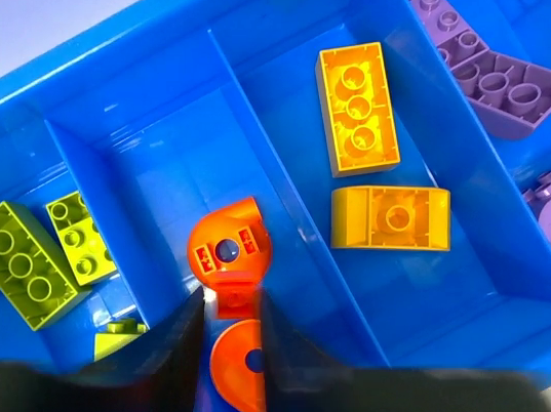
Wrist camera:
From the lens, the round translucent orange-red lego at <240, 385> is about twenty-one centimetres away.
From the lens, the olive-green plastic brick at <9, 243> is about twenty-one centimetres away.
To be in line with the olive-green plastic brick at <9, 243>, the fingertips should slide twelve centimetres left.
